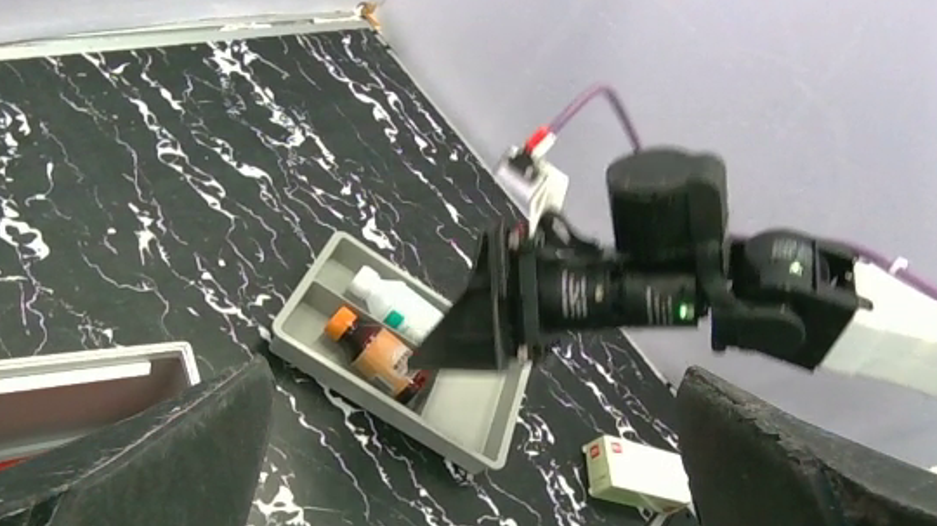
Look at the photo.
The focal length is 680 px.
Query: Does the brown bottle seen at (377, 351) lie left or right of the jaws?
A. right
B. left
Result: B
